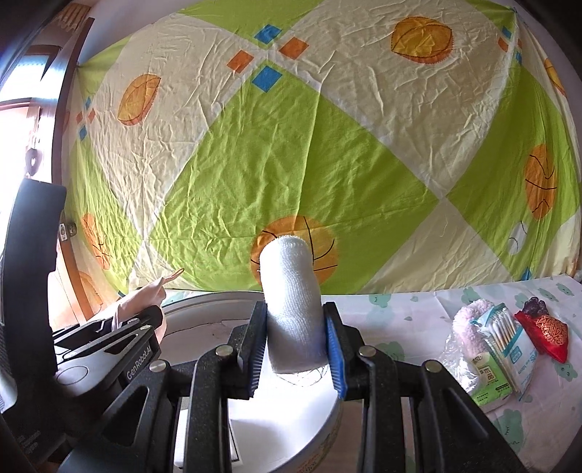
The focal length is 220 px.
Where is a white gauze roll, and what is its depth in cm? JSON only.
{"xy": [291, 298], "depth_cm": 11.1}
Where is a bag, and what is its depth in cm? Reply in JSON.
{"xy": [469, 328], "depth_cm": 18.2}
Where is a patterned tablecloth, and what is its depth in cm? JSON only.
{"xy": [411, 309], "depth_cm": 31.6}
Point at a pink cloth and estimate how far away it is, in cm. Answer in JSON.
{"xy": [142, 298], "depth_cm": 15.3}
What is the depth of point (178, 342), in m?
0.275
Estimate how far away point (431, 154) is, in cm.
26.9
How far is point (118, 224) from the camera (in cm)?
40.8
